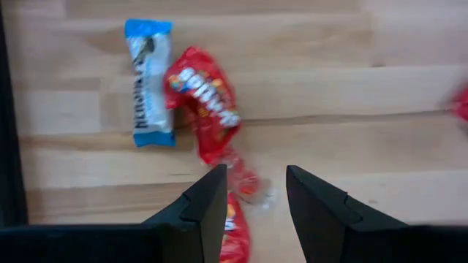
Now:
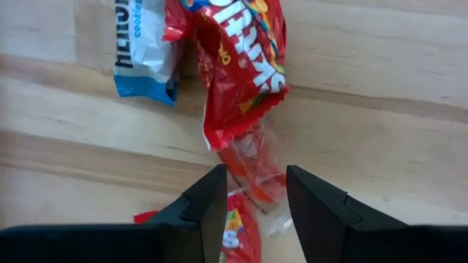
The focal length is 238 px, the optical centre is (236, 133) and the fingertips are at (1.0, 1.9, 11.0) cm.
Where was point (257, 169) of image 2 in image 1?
[236, 175]
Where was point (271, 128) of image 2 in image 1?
[242, 150]
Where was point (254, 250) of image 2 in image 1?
[245, 229]
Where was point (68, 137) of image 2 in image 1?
[100, 183]
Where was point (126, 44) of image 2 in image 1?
[142, 115]
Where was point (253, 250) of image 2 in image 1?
[245, 229]
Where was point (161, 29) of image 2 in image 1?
[164, 103]
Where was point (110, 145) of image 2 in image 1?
[133, 182]
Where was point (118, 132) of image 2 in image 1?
[137, 172]
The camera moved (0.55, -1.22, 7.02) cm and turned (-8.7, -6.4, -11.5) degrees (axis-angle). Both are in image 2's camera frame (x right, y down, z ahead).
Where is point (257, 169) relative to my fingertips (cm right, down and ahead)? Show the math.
Match in image 1: (236, 175)
Lens distortion: small
Corrected for the turn = (236, 175) rotated by (8.7, 6.4, 11.5) degrees = (258, 141)
Parallax in y = 141 - 169 = -28 px
Pixels from centre = 141 - 133 = 8 px
Depth = (focal length * move down - pixels from centre * move ahead) / parallax = (238 * (-1.22) - 8 * 7.02) / (-28) = (-290.36 - 56.16) / (-28) = -346.52 / (-28) = 12.4 cm
Right of the camera = (x - centre x) * depth / focal length = (257 - 236) * 12.4 / 238 = 1.1 cm
Down from the camera = (y - centre y) * depth / focal length = (169 - 133) * 12.4 / 238 = 1.9 cm
From the fingertips = (right, down, depth) - fingertips = (1.1, 1.9, 12.4) - (1.0, 1.9, 11.0) = (0.1, 0.0, 1.4) cm
Would the fingertips close on that exact spot? maybe
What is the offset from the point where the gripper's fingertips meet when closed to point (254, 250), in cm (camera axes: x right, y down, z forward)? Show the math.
Match in image 1: (245, 229)
Lens distortion: small
Corrected for the turn = (245, 229) rotated by (8.7, 6.4, 11.5) degrees = (256, 192)
Parallax in y = 192 - 250 = -58 px
Pixels from centre = 192 - 133 = 59 px
Depth = (focal length * move down - pixels from centre * move ahead) / parallax = (238 * (-1.22) - 59 * 7.02) / (-58) = (-290.36 - 414.18) / (-58) = -704.54 / (-58) = 12.1 cm
Right of the camera = (x - centre x) * depth / focal length = (254 - 236) * 12.1 / 238 = 0.9 cm
Down from the camera = (y - centre y) * depth / focal length = (250 - 133) * 12.1 / 238 = 5.9 cm
From the fingertips = (right, down, depth) - fingertips = (0.9, 5.9, 12.1) - (1.0, 1.9, 11.0) = (-0.1, 4.0, 1.1) cm
Would the fingertips close on that exact spot? no
